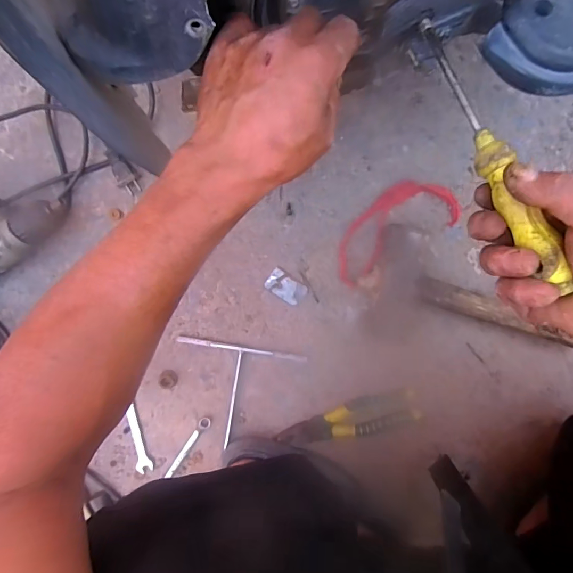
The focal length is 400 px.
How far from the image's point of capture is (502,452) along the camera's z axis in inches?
23.34

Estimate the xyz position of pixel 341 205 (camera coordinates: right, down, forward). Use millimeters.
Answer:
(71, -105, 526)

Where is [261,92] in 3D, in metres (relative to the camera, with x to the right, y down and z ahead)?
(-0.015, -0.115, 0.238)

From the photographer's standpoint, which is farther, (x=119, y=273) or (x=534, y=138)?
(x=534, y=138)

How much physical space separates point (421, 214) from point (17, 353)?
0.459 metres

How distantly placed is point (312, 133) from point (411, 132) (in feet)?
1.016

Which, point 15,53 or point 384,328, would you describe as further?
point 384,328

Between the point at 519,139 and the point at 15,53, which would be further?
the point at 519,139

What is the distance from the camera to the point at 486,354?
0.556 meters

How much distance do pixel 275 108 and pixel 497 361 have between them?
484mm

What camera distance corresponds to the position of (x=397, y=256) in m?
0.479

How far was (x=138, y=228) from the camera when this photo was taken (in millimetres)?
243

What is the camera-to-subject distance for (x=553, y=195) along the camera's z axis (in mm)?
233

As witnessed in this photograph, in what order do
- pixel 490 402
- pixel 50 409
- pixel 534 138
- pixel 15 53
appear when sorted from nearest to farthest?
pixel 15 53, pixel 50 409, pixel 534 138, pixel 490 402

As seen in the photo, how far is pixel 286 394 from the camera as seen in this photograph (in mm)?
574

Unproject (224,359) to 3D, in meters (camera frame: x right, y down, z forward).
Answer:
(-0.087, 0.102, 0.567)

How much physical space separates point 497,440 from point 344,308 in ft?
0.996

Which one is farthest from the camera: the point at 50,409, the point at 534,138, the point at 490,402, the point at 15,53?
the point at 490,402

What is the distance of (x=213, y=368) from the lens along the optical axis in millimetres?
573

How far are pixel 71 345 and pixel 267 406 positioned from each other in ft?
1.256

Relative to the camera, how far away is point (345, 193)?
524 millimetres

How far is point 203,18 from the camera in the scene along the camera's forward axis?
0.241 metres

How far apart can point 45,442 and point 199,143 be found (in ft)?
0.643
